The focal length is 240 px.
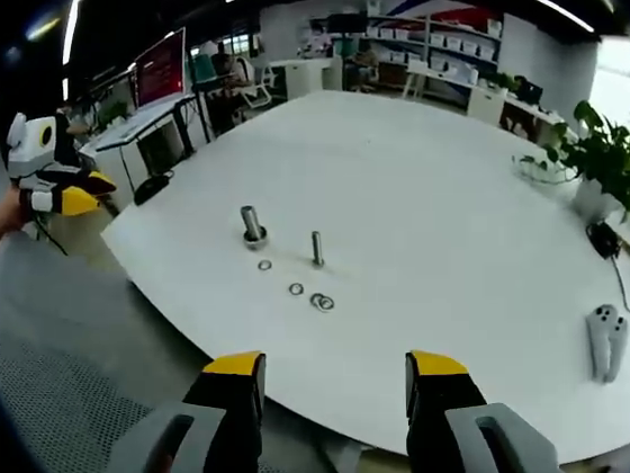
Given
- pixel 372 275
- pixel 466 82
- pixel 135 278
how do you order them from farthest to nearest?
pixel 466 82
pixel 135 278
pixel 372 275

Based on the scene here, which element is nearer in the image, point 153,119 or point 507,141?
point 153,119

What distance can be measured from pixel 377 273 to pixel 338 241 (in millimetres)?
76

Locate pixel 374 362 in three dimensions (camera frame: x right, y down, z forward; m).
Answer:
(0.061, 0.131, 0.220)

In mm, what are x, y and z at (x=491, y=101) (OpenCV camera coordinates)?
(1911, -1541, 1782)

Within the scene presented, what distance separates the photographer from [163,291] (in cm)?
30.2

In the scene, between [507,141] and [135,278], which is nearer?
[135,278]

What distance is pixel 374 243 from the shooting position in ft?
1.10

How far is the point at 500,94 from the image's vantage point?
6.165 ft

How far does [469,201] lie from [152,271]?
593 mm

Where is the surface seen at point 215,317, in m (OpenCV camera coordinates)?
(-0.127, 0.100, 0.271)

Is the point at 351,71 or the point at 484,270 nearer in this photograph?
the point at 484,270

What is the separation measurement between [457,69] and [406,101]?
2393 millimetres

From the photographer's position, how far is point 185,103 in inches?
22.13

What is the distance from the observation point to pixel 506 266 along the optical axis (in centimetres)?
28.2

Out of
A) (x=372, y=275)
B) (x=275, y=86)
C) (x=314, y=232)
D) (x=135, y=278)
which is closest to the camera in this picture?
(x=314, y=232)

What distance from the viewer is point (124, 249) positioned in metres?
0.38

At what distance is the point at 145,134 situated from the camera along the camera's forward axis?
1631mm

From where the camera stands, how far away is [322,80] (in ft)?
10.62

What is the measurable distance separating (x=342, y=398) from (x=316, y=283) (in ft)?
0.47

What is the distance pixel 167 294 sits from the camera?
0.977 feet

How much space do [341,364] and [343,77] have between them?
13.594ft

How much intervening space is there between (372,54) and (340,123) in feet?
13.81
